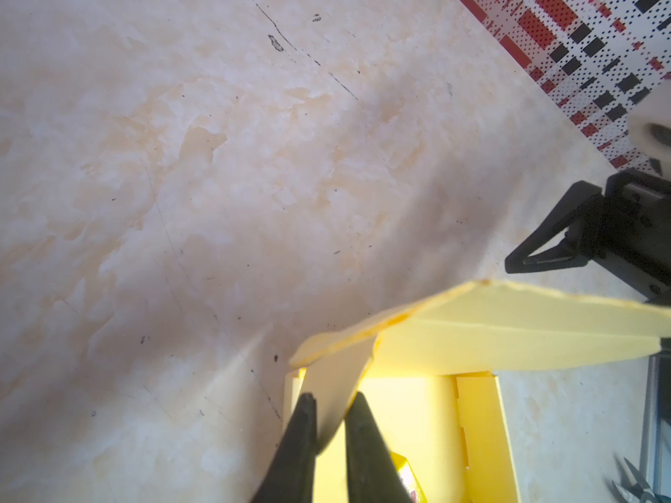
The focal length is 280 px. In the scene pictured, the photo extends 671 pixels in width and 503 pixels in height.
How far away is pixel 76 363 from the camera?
162 mm

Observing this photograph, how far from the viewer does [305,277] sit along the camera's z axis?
228mm

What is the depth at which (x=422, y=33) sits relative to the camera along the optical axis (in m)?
0.404

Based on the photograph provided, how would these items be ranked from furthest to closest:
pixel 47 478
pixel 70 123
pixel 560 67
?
pixel 560 67 > pixel 70 123 > pixel 47 478

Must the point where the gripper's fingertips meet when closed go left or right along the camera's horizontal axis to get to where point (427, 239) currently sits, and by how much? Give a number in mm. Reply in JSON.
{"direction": "right", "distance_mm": 94}

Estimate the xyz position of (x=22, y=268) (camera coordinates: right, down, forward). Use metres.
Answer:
(-0.187, 0.010, 0.166)

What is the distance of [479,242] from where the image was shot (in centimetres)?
31.2

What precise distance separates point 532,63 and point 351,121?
18.07 inches

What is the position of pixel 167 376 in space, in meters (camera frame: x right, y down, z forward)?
(-0.105, 0.073, 0.176)

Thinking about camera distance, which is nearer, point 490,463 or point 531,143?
point 490,463

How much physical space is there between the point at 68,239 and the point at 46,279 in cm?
2.5

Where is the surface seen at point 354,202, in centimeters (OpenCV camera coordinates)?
(1.8, -4.4, 26.9)

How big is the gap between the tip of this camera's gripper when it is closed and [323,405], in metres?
0.003

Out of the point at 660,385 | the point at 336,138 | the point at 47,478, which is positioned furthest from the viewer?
the point at 660,385

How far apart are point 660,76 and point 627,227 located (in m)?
0.443

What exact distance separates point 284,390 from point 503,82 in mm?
511

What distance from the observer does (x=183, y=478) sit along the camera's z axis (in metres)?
0.164

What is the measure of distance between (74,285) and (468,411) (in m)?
0.291

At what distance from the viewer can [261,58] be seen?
0.283 meters

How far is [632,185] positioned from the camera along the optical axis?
201 millimetres

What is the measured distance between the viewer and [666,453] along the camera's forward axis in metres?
0.314

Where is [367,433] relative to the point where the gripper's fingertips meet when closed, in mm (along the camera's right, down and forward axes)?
(11, -6, -20)

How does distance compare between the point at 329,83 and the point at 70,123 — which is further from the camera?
the point at 329,83

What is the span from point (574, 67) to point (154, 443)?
73.6 cm

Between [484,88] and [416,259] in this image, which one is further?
[484,88]

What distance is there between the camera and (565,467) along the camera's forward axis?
0.860 ft

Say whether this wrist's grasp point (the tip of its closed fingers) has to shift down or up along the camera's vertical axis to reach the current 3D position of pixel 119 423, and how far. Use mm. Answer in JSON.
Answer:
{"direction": "down", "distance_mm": 42}
